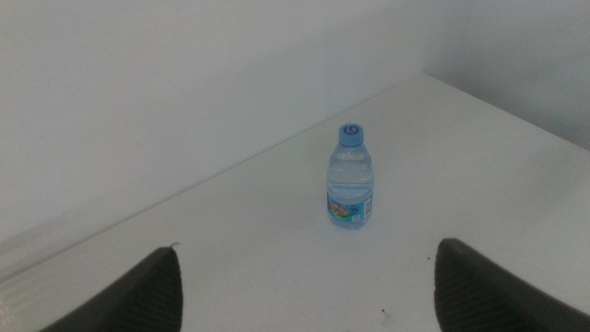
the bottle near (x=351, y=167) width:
5.9 centimeters
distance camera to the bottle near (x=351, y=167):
51.9 centimeters
